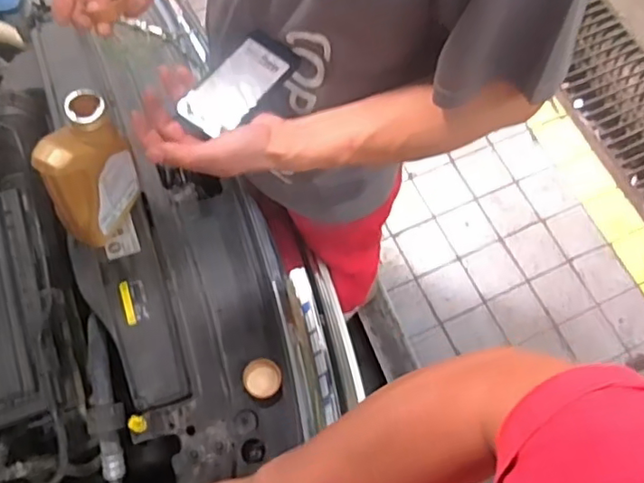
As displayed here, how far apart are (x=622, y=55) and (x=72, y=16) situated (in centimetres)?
232.9

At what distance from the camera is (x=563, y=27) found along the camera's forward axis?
1.552 feet

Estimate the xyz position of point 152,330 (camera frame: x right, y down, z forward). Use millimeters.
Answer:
(-228, 120, 786)

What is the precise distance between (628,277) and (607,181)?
0.333m

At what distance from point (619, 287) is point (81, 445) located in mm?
1604

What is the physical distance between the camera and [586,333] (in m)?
1.768

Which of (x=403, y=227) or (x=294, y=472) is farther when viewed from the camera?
(x=403, y=227)

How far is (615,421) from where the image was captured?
31.1cm

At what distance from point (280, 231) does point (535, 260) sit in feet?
3.868

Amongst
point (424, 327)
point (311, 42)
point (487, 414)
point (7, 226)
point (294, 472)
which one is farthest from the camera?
point (424, 327)

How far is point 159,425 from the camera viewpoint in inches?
29.60

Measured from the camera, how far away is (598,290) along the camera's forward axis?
1.813 metres

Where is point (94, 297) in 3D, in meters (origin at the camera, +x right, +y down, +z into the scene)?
(-0.312, 0.076, 0.801)

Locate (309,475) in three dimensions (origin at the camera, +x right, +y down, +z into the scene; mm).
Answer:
(-10, 180, 455)

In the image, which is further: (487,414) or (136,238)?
(136,238)

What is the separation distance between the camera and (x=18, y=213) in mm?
844

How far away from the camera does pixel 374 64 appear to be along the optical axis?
61.6 cm

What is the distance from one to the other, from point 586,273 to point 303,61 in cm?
147.2

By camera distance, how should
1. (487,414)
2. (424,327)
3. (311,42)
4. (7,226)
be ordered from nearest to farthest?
1. (487,414)
2. (311,42)
3. (7,226)
4. (424,327)

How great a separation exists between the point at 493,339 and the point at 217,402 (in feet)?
3.713

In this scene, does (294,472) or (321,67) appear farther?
(321,67)

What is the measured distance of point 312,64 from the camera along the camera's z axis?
25.41 inches

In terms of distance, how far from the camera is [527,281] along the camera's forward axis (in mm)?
1813
